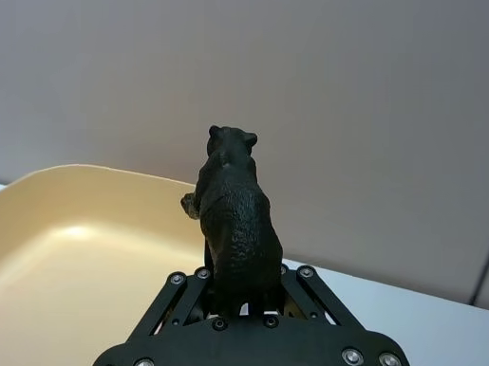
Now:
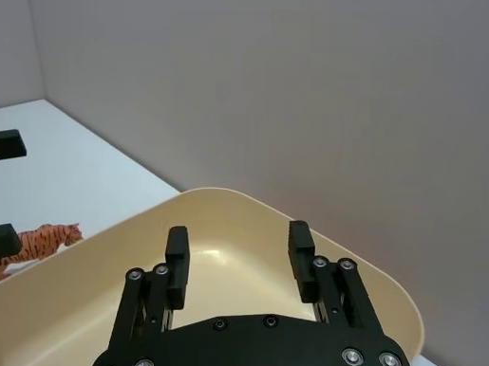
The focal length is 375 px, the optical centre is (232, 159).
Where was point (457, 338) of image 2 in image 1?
[284, 228]
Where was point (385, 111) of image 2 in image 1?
[183, 58]
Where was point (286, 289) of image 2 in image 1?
[146, 239]
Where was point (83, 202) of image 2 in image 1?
out of view
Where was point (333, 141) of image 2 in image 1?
[152, 96]
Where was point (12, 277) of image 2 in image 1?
out of view
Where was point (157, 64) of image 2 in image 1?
out of view
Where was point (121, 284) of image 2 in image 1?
out of view
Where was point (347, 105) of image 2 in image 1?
[154, 61]
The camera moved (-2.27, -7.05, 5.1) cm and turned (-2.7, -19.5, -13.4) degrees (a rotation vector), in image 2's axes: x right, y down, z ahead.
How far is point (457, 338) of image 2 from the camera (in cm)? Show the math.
In image 1: (284, 228)
Lens distortion: small
Without the rotation = (284, 228) rotated by (2.7, 19.5, 13.4) degrees = (406, 243)
Shift in y = 243 − 338 = -95 px
Pixels from centre = 243 − 159 = 84 px
Depth = (focal length × move down − pixels from centre × move ahead) / shift = (375 × (-7.05) − 84 × 5.1) / (-95) = (-2643.75 − 428.4) / (-95) = -3072.15 / (-95) = 32.3 cm
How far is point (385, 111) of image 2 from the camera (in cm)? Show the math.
In image 1: (183, 58)
Lens distortion: small
Without the rotation = (183, 58) rotated by (2.7, 19.5, 13.4) degrees = (339, 42)
Shift in y = 42 − 111 = -69 px
Pixels from centre = 42 − 159 = -117 px
Depth = (focal length × move down − pixels from centre × move ahead) / shift = (375 × (-7.05) − (-117) × 5.1) / (-69) = (-2643.75 − (-596.7)) / (-69) = -2047.05 / (-69) = 29.7 cm
